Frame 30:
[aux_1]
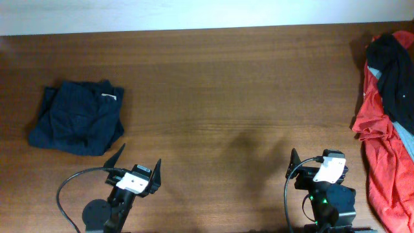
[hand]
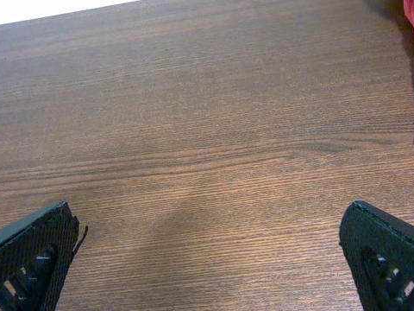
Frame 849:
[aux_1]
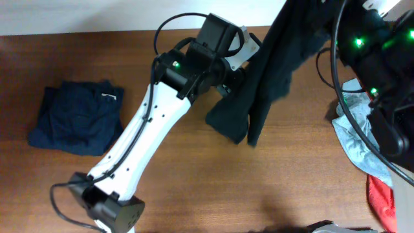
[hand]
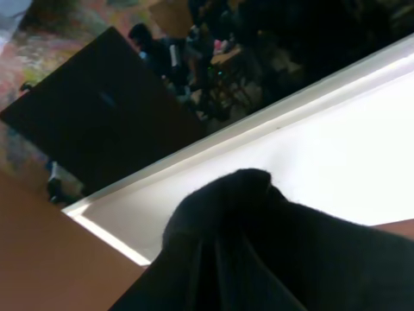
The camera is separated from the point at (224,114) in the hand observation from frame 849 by 2408 mm.
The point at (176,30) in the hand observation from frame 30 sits 461 mm from the camera.
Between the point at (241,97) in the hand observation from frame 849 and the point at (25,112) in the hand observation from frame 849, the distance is 1701 mm.
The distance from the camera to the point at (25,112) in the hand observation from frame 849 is 1028 mm.
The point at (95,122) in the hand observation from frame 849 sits 1220 mm from the camera.
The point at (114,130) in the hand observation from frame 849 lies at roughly 1275 mm from the camera.
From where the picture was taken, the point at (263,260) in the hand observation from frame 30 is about 219 mm away.
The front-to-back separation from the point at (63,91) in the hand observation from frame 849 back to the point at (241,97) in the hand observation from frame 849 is 1240 mm.
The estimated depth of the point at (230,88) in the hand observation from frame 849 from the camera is 2449 mm.
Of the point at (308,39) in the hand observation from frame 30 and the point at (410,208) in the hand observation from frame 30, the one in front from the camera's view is the point at (410,208) in the hand observation from frame 30.
